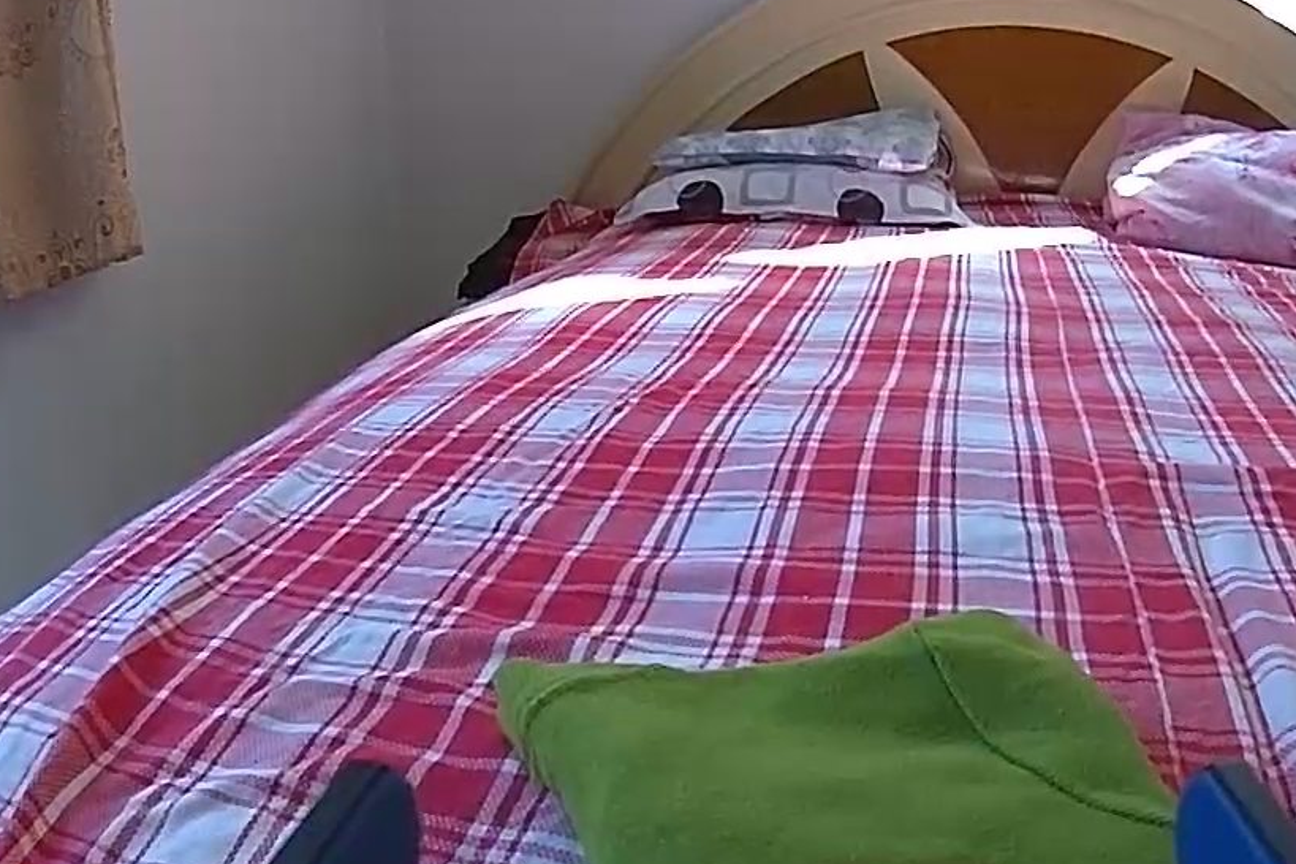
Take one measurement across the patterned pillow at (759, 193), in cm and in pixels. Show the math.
Actual size ≈ 53.8 cm
Edge pixels: (640, 192), (955, 195)
Size in the image = sqrt((955 - 640)^2 + (195 - 192)^2) = 315 px
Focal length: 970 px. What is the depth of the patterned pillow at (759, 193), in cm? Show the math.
Depth = focal length * actual size / size in the image = 970 * 53.8 / 315 = 165.7 cm
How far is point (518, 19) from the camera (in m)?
1.903
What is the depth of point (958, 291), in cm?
112.8
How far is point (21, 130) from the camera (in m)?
0.960
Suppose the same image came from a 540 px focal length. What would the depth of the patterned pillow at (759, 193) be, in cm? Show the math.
Depth = focal length * actual size / size in the image = 540 * 53.8 / 315 = 92.2 cm
